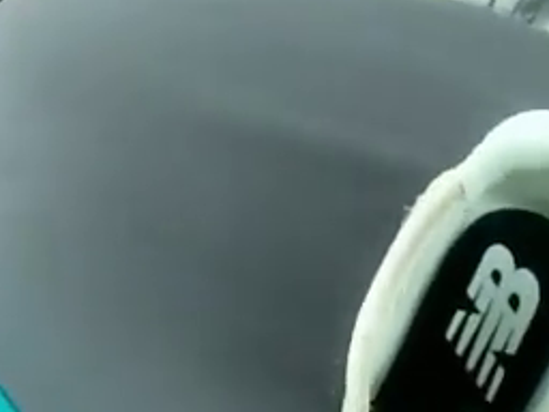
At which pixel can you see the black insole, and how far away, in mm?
(472, 340), 164 mm

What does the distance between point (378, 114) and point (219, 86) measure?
0.366 ft

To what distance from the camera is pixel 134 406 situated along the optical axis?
0.259 m

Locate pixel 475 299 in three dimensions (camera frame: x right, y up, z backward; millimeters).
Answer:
(80, -36, -165)

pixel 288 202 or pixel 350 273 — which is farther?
pixel 288 202

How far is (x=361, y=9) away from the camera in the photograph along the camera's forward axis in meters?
0.283

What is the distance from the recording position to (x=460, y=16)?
257mm

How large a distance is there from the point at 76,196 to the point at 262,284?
0.178 m

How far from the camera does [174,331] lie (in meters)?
0.260

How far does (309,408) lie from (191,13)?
0.299 meters

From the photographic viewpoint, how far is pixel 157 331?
0.868ft

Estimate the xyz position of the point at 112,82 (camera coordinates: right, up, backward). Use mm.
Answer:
(-138, 105, -349)

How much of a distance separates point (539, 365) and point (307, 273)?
127mm

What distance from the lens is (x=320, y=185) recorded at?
9.86 inches

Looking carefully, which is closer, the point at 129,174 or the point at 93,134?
the point at 129,174

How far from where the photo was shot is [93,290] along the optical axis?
0.294 metres

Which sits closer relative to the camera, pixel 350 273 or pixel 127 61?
pixel 350 273

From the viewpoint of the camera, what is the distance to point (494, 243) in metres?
0.163
